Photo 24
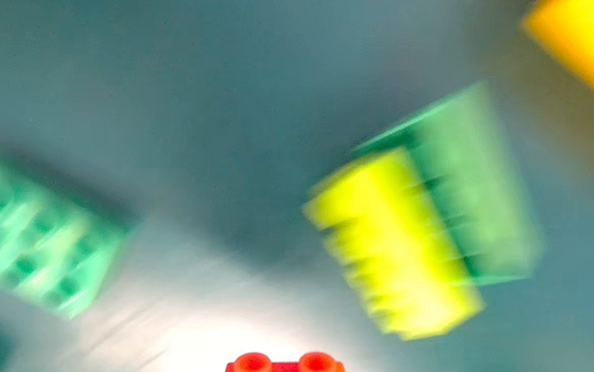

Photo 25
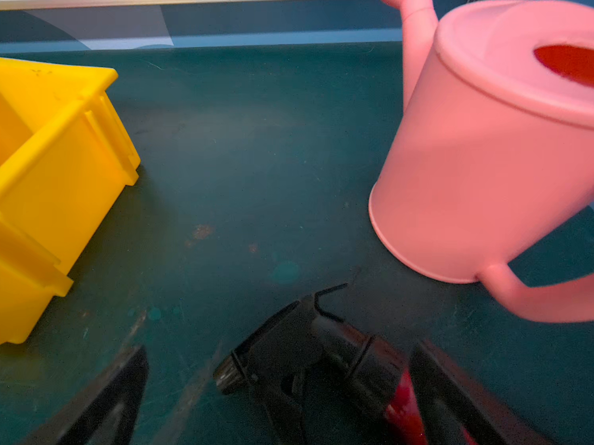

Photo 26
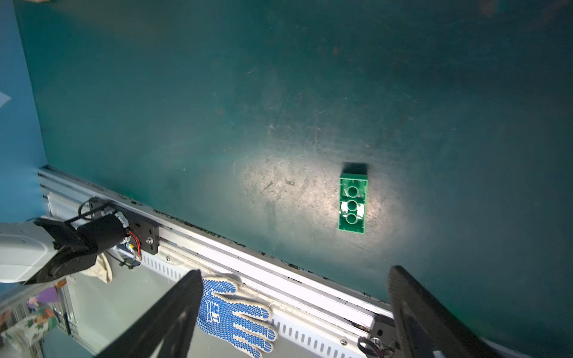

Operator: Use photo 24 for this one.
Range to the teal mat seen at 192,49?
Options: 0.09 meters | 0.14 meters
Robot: 0.14 meters
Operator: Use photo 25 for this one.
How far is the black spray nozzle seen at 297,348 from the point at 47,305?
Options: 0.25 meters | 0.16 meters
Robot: 0.16 meters
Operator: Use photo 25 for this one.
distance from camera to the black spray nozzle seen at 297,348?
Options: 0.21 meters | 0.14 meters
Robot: 0.14 meters
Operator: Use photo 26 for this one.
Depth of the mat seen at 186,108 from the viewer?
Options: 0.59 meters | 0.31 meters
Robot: 0.31 meters
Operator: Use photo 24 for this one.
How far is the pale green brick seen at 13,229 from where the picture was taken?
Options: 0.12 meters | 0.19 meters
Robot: 0.12 meters
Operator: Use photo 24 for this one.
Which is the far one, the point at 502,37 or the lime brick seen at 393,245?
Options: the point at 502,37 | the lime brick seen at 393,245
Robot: the point at 502,37
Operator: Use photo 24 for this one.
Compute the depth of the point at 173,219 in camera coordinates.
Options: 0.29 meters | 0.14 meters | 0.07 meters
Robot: 0.14 meters
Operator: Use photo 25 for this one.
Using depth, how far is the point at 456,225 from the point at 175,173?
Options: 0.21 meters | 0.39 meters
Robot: 0.21 meters
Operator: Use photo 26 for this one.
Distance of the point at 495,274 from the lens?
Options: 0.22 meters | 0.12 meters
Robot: 0.22 meters
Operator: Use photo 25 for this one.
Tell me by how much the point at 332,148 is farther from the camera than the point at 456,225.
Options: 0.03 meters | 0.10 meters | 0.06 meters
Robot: 0.10 meters
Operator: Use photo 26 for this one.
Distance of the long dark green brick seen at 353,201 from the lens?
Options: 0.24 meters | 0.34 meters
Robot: 0.24 meters
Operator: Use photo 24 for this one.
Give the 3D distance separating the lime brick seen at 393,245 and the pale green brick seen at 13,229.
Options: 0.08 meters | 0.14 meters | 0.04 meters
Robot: 0.14 meters
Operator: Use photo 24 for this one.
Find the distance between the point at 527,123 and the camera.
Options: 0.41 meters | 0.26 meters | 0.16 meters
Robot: 0.16 meters
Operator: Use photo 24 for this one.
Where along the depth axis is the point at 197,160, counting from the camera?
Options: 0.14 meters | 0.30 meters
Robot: 0.14 meters
